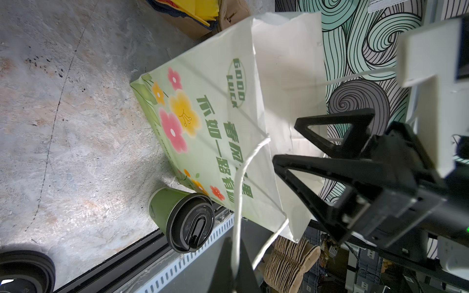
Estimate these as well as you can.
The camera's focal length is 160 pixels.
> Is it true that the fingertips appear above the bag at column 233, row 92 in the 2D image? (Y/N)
N
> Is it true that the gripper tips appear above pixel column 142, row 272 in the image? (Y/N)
Y
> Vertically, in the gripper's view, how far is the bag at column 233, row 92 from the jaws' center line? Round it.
up 0.07 m
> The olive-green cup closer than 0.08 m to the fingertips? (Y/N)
N
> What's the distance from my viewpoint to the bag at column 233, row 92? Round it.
0.13 m
